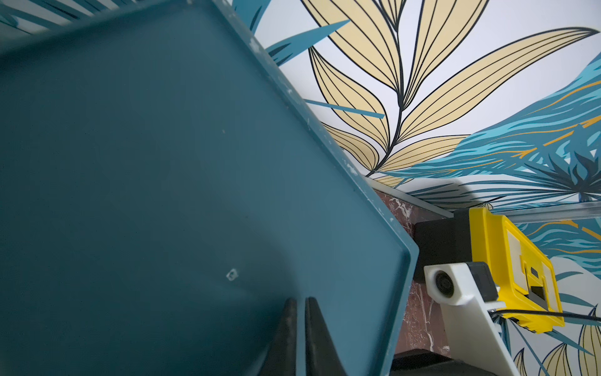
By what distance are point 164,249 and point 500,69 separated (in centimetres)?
35.8

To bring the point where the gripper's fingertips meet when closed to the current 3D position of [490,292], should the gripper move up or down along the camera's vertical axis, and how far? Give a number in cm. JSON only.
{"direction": "down", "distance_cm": 3.6}

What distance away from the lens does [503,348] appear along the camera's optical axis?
162 millimetres

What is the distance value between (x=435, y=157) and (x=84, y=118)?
1.641 feet

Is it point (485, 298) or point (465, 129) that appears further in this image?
point (465, 129)

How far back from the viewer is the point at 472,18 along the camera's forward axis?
19.7 centimetres

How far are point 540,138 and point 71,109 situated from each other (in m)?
0.55

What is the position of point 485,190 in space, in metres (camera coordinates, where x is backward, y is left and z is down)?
(-0.549, -0.484, 0.007)

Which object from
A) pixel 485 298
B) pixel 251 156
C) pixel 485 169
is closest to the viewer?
pixel 251 156

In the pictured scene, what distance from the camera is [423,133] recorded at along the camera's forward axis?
0.36 metres

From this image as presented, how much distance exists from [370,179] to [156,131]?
0.51 metres

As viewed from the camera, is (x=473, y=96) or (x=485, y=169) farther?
(x=485, y=169)

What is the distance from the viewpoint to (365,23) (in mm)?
208

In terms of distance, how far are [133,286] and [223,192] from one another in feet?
0.14

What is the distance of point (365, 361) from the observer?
4.38 inches

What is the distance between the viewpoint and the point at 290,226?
0.342 feet

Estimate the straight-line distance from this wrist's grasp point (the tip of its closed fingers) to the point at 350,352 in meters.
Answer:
0.04

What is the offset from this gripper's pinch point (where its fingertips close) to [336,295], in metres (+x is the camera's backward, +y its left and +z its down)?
(-0.015, -0.019, 0.002)

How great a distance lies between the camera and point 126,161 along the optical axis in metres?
0.08

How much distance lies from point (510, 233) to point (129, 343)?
0.61 metres

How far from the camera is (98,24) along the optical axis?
78 millimetres

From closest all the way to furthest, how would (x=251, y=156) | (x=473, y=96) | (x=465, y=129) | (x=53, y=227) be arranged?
(x=53, y=227)
(x=251, y=156)
(x=473, y=96)
(x=465, y=129)

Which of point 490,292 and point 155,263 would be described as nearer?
point 155,263

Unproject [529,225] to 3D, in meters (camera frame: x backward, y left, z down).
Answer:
(-0.652, -0.714, 0.110)

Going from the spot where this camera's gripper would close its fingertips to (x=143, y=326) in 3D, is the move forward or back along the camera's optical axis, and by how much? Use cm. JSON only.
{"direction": "back", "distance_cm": 2.7}

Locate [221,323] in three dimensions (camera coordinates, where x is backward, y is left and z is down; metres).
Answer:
(-0.079, 0.030, 0.048)

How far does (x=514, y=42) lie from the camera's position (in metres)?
0.21
